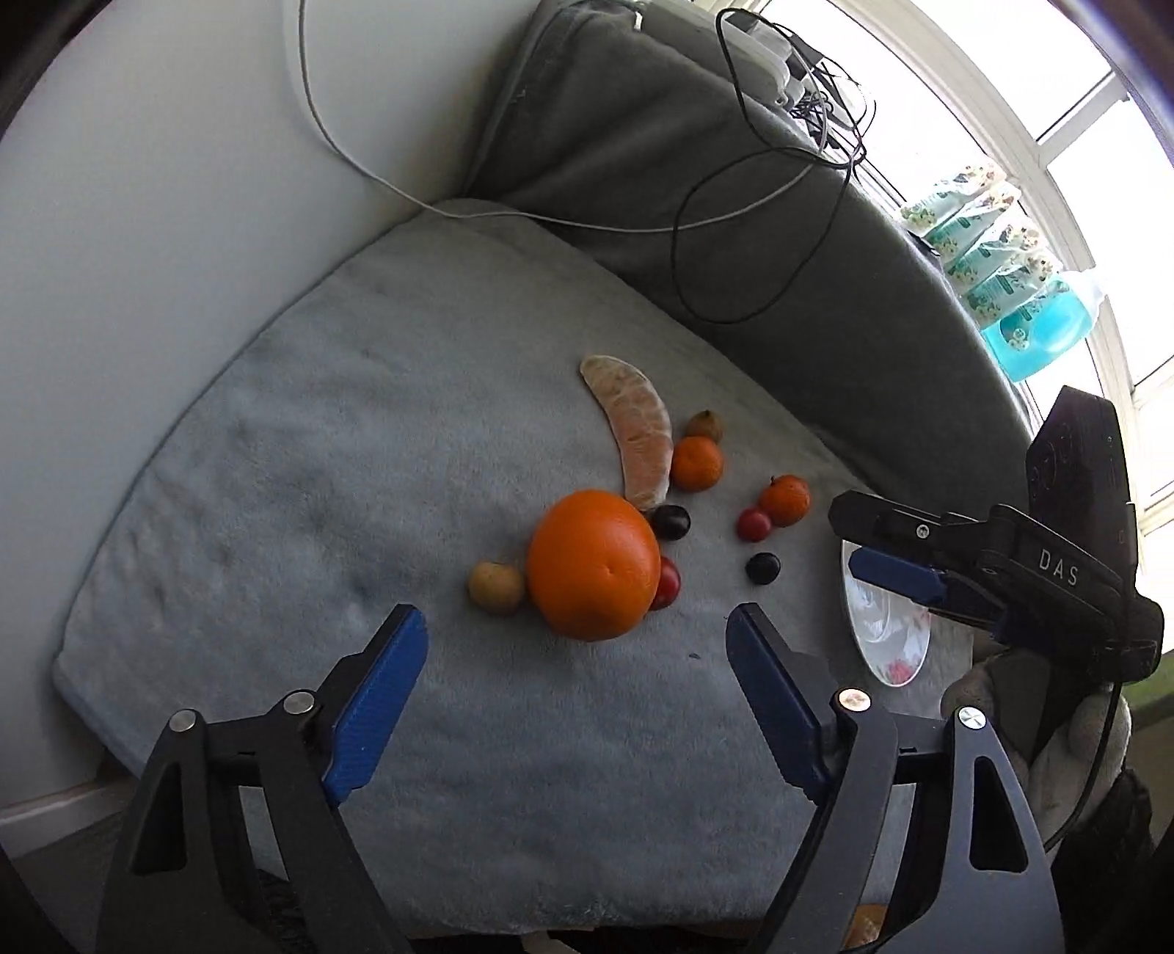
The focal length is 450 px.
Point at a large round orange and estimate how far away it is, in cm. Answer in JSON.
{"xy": [593, 564], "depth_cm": 19.6}
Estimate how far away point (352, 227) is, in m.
0.235
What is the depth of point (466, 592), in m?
0.216
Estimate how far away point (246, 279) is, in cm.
17.2
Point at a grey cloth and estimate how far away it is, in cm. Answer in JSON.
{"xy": [397, 432], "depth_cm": 23.0}
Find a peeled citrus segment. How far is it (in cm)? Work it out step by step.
Pixel: (633, 409)
Endpoints: (611, 356), (663, 501)
Apparent size = √((663 - 611)² + (501 - 356)²) = 154 px
Actual size ≈ 10.4 cm
Depth = focal length × actual size / apparent size = 450 × 10.4 / 154 = 30.4 cm
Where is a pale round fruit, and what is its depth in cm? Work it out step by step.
Pixel: (495, 584)
Endpoints: (468, 584), (525, 593)
Apparent size = √((525 - 468)² + (593 - 584)²) = 58 px
Actual size ≈ 2.8 cm
Depth = focal length × actual size / apparent size = 450 × 2.8 / 58 = 21.7 cm
